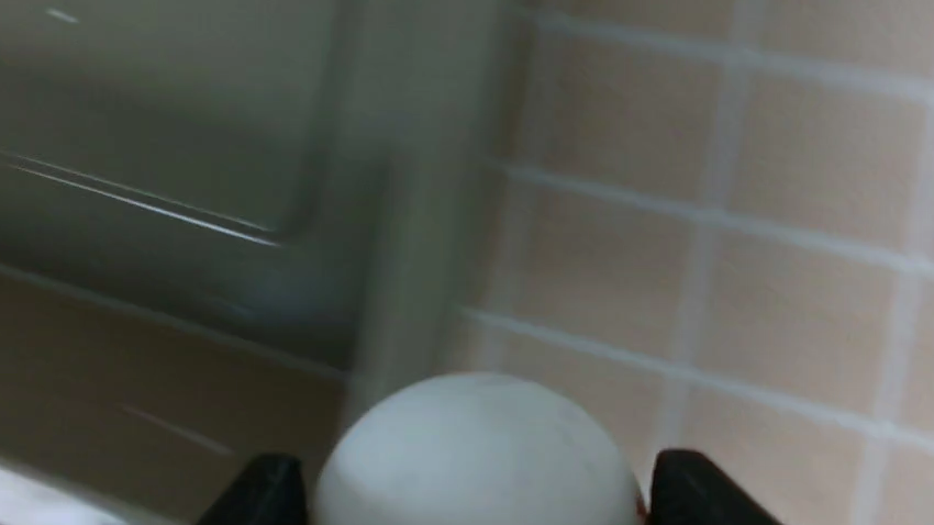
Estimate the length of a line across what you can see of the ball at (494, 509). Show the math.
Actual size: about 3.6 cm
Endpoints: (312, 509), (645, 509)
Size in the image = 645 - 312 = 333 px
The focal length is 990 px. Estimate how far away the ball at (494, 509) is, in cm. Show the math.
Depth = focal length * actual size / size in the image = 990 * 3.6 / 333 = 10.7 cm
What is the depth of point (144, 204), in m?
0.284
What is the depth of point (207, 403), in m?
0.237
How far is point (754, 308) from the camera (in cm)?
24.5
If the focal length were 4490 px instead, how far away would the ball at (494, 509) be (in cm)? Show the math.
Depth = focal length * actual size / size in the image = 4490 * 3.6 / 333 = 48.5 cm
